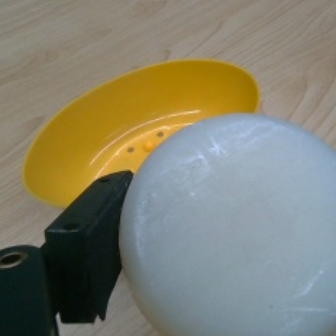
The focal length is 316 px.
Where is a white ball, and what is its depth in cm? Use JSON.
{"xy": [246, 226], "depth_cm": 7.1}
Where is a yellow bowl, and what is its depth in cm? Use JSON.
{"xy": [141, 118], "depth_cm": 18.9}
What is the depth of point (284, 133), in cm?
8.1
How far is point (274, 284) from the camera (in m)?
0.07
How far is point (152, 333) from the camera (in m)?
0.16
